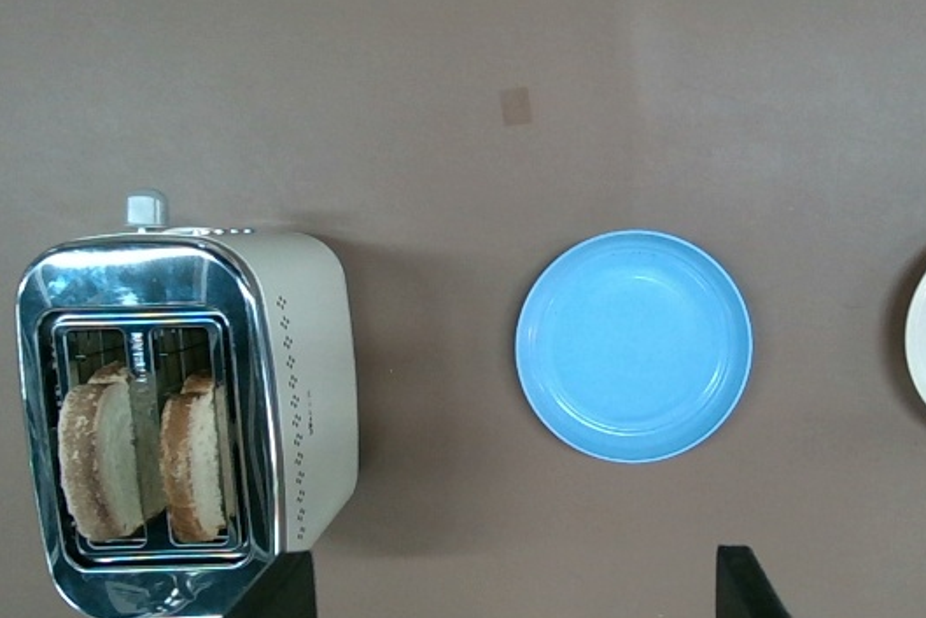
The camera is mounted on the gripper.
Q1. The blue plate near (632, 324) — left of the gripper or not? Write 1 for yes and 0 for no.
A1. 0

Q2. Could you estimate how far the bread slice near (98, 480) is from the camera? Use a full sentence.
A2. By my estimate, the bread slice near (98, 480) is 378mm from the camera.

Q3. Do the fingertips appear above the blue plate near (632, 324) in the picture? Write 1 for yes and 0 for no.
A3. 0.

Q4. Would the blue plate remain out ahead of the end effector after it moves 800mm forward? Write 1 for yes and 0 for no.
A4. 0

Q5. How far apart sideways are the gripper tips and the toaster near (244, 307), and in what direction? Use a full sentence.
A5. Laterally, the toaster lies away from the gripper tips by 182mm to the left.

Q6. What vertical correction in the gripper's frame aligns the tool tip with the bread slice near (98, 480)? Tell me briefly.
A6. You'd move 55mm down.

